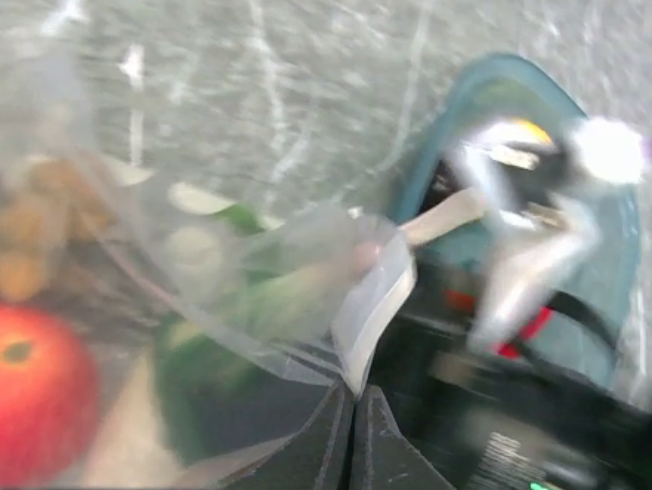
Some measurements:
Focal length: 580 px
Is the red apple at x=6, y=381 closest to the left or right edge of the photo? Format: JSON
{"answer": "left"}
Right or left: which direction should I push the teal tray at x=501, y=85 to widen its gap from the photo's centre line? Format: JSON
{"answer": "right"}
